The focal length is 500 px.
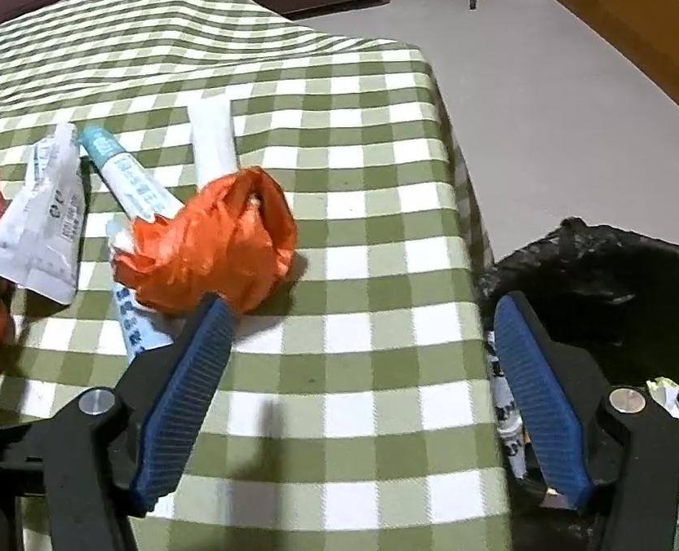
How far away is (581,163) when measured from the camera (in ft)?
3.314

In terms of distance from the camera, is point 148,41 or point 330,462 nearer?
point 330,462

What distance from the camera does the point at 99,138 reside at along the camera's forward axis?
0.226 m

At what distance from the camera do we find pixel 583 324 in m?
0.291

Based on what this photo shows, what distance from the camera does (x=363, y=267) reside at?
7.05 inches

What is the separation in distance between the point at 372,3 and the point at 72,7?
1379mm

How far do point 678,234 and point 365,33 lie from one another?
3.641ft

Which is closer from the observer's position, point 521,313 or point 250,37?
point 521,313

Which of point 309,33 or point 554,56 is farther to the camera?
point 554,56

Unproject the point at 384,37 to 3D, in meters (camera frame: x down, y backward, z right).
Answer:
(-0.734, -1.429, 0.138)

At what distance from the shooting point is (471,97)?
1.197 meters

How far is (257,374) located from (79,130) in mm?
189

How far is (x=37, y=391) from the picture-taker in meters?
0.162

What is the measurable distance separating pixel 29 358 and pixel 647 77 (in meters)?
1.514

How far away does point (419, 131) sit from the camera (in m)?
0.220

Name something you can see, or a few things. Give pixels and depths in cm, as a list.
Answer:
- orange bag (218, 242): 14.6 cm

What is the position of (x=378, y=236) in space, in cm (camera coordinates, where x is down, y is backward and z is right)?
(-1.4, -18.7, 1.4)

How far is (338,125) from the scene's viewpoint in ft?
0.748
